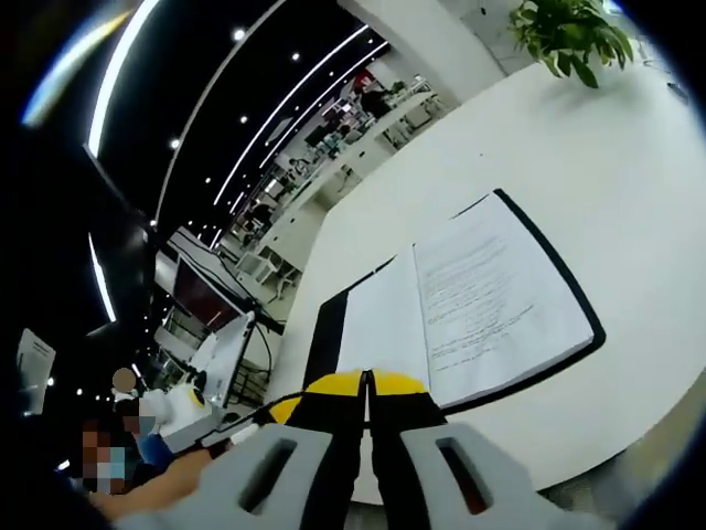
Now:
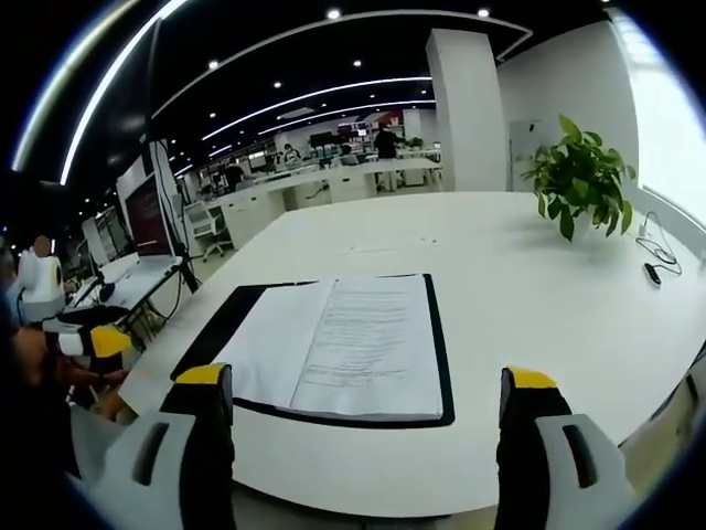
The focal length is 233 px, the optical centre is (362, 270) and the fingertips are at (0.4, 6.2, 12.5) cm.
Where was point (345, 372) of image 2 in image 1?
[475, 338]
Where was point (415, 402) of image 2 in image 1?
[562, 336]
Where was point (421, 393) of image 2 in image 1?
[564, 322]
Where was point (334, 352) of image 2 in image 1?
[453, 321]
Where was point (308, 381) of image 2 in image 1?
[440, 368]
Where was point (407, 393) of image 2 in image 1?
[551, 329]
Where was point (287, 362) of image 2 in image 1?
[408, 357]
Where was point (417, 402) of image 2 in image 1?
[564, 335]
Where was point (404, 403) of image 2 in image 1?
[553, 342]
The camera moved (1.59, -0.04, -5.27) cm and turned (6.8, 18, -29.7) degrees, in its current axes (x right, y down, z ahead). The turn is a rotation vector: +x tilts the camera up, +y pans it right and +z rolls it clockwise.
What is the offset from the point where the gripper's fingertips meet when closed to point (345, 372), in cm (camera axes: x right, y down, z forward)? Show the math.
Same point in image 1: (475, 338)
Lens distortion: too large to triangulate
Estimated depth: about 29.0 cm
Right of the camera: about -2.2 cm
Down from the camera: about 13.7 cm
From the fingertips = (right, down, depth) - fingertips = (-2.2, 13.7, 29.0) - (0.4, 6.2, 12.5) = (-2.6, 7.5, 16.5) cm
Between the fingers? no
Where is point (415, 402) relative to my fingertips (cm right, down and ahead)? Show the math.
Same point in image 1: (562, 336)
Lens distortion: too large to triangulate
Estimated depth: about 23.4 cm
Right of the camera: about 6.1 cm
Down from the camera: about 15.3 cm
From the fingertips = (right, down, depth) - fingertips = (6.1, 15.3, 23.4) - (0.4, 6.2, 12.5) = (5.7, 9.1, 10.9) cm
Between the fingers? no
